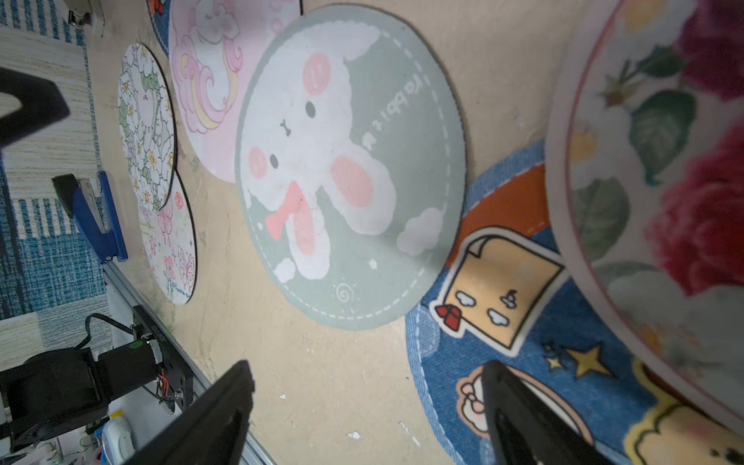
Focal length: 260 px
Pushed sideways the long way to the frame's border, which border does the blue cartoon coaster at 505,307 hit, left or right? left
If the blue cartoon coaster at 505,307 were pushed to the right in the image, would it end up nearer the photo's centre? no
